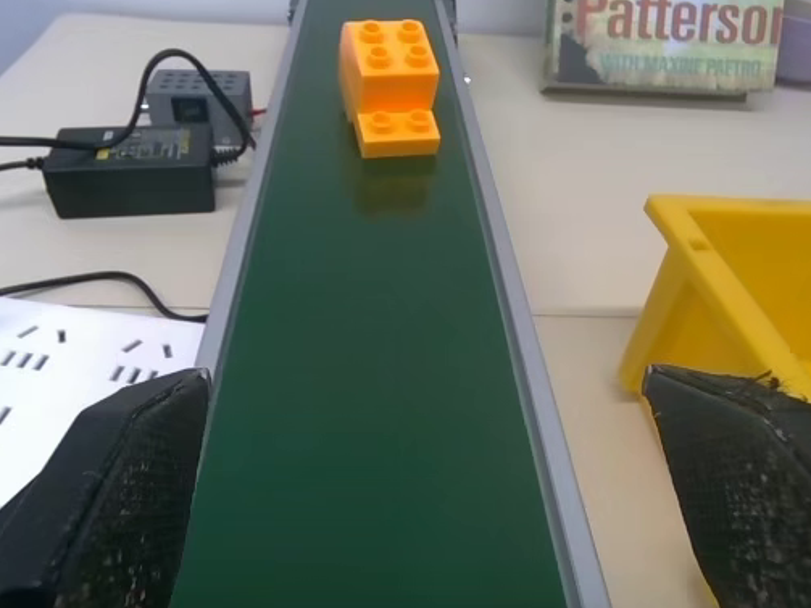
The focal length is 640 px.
In actual dimensions, is the orange-yellow block @ (386,134) or the black adapter shorter in length? The orange-yellow block
Imagine someone sliding the orange-yellow block @ (386,134) over to the black adapter. Right or left, in the image? Left
